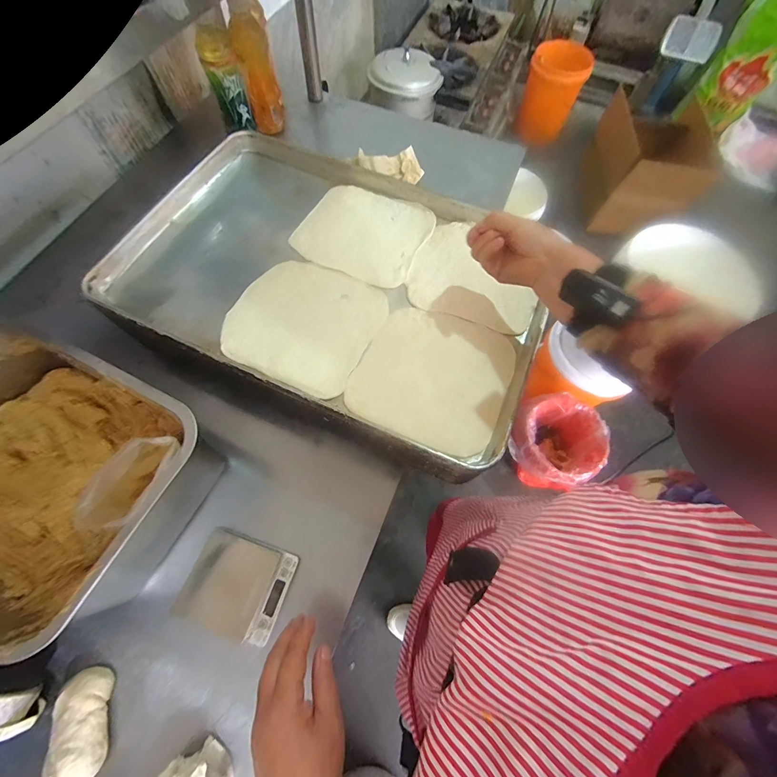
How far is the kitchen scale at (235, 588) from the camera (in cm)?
45.3
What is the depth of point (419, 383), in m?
0.46
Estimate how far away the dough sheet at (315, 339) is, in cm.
48.8
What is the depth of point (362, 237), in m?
0.55
